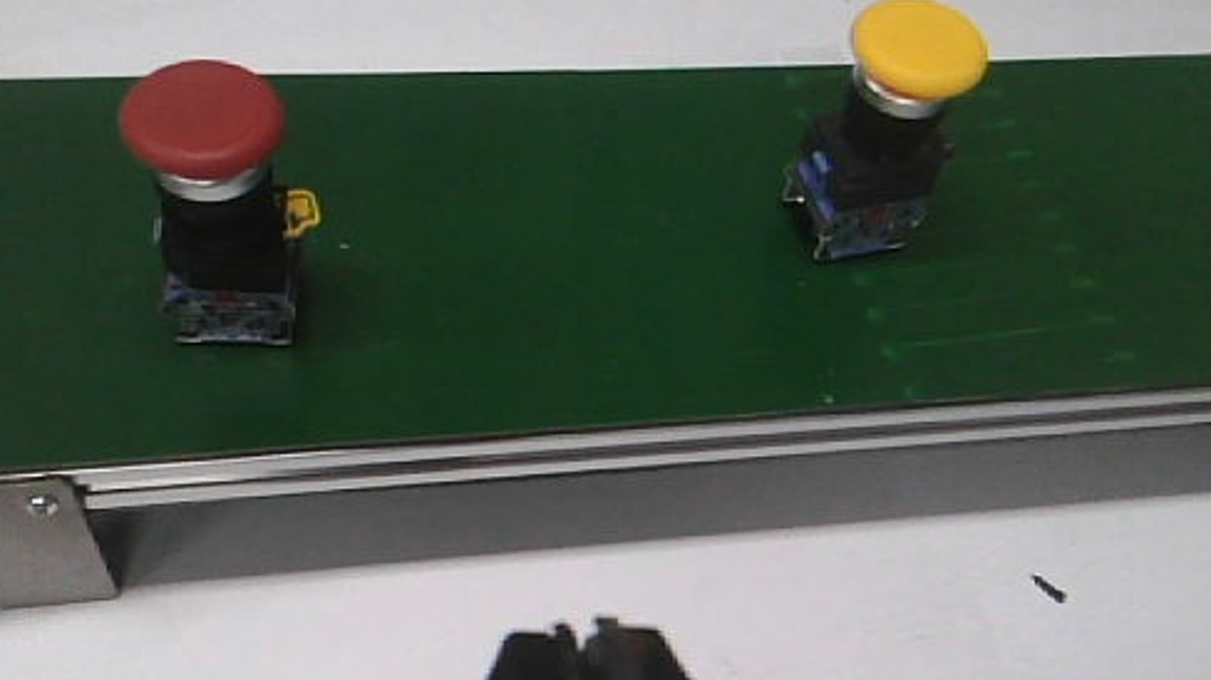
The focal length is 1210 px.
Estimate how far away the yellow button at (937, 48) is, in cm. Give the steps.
Actual size ≈ 3.7 cm
Opposite edges: (854, 48), (986, 48)
Apparent size = 986 - 854 = 132 px
Depth = focal length × actual size / apparent size = 1210 × 3.7 / 132 = 33.9 cm
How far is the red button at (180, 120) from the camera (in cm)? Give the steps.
Actual size ≈ 3.7 cm
Opposite edges: (120, 120), (284, 120)
Apparent size = 284 - 120 = 164 px
Depth = focal length × actual size / apparent size = 1210 × 3.7 / 164 = 27.3 cm
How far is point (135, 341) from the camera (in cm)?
34.0
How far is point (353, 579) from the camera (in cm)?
38.4
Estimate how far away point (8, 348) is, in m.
0.335
